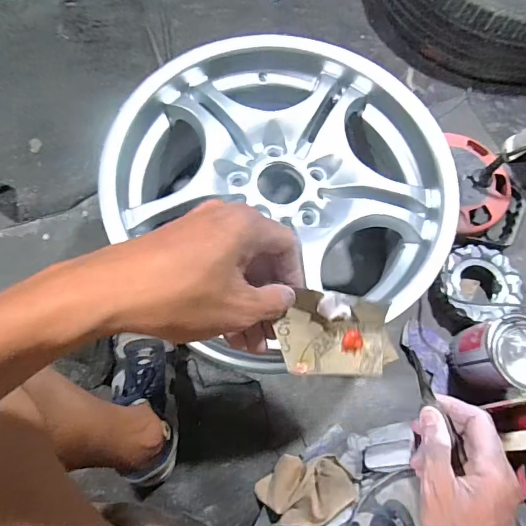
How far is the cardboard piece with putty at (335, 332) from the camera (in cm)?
29.2
